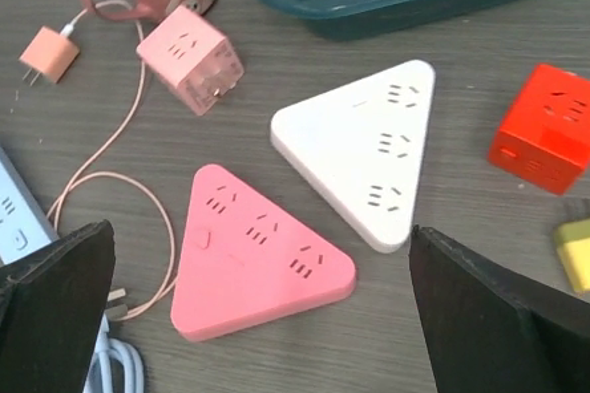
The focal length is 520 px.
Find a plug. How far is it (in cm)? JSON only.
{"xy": [48, 56], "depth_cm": 50.9}
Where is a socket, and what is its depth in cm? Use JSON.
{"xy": [255, 268], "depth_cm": 37.4}
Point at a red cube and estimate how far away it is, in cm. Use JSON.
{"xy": [556, 125], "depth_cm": 33.7}
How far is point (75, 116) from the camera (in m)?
0.509
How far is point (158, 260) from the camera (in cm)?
43.6
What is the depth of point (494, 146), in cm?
37.2
